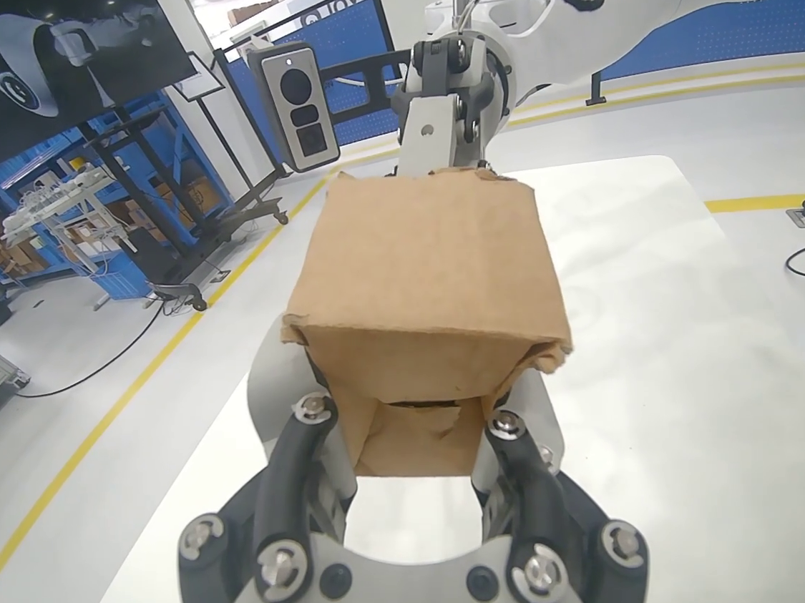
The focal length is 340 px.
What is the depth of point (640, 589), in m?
0.060
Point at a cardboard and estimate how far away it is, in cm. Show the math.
Location: (426, 296)
Edge pixels: (282, 330), (566, 317)
Size in the image = √((566 - 282)² + (330 - 317)²) = 284 px
True size ≈ 6.4 cm
Distance from the camera = focal length × true size / size in the image = 340 × 6.4 / 284 = 7.7 cm
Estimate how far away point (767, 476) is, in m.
0.228
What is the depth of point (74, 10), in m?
1.439
